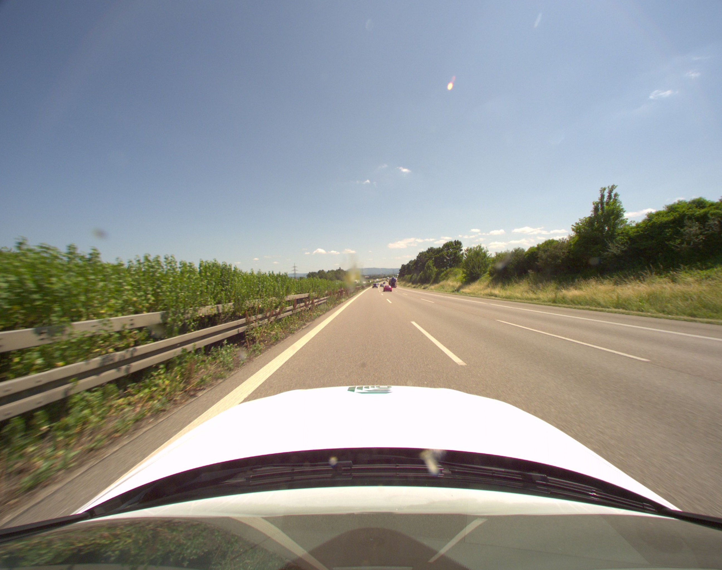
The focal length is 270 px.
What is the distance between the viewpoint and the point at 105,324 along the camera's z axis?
10.1 feet

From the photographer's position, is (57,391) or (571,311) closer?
(57,391)

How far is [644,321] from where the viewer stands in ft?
34.6

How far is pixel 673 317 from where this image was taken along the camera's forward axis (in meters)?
11.4

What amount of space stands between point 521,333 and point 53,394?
9707mm

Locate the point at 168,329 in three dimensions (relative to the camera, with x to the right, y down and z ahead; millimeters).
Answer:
(-3016, 699, 4122)

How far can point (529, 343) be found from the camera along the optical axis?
6.89 m

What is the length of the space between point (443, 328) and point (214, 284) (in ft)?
23.1

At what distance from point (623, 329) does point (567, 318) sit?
121 inches

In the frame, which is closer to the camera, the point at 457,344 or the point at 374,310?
the point at 457,344

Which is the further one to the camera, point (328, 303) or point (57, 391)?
point (328, 303)

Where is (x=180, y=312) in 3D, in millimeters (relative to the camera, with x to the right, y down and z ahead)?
(-3095, 473, 4506)

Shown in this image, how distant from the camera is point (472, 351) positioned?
6.05 metres

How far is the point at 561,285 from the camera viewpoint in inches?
948

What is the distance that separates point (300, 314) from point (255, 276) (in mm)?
4309

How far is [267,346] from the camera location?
6546 mm

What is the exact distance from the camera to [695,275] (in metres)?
14.6

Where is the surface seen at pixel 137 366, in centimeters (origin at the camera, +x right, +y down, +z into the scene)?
(-300, 107, 355)

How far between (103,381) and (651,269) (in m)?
27.2

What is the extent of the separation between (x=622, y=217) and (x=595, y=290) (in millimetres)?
7975

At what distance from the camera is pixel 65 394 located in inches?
105

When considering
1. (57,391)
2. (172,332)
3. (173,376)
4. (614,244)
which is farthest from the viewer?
(614,244)

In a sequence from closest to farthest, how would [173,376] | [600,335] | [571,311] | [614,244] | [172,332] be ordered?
[173,376]
[172,332]
[600,335]
[571,311]
[614,244]
